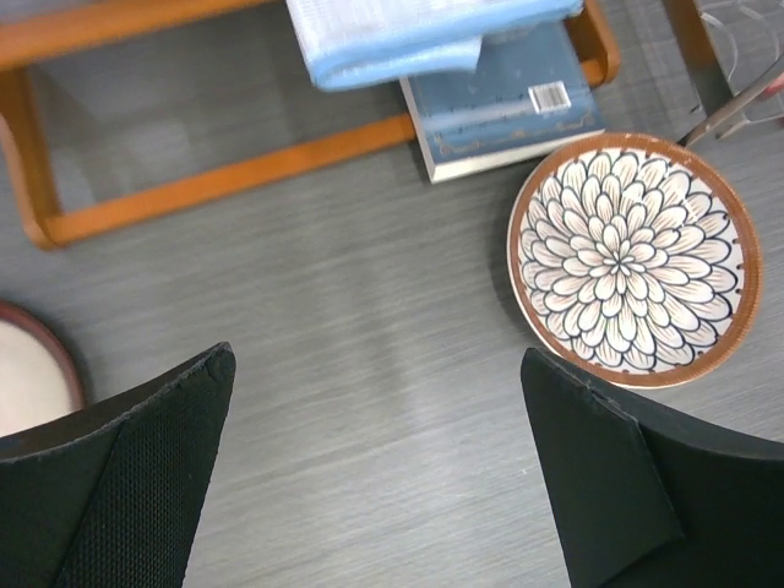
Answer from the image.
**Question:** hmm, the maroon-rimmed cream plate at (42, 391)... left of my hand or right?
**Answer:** left

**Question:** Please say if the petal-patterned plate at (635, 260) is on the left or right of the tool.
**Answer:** right

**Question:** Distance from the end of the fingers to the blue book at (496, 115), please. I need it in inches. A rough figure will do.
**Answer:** approximately 12 in

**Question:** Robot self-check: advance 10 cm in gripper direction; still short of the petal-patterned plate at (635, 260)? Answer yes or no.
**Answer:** yes

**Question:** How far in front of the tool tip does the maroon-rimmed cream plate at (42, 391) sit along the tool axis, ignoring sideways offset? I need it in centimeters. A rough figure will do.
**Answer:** approximately 9 cm

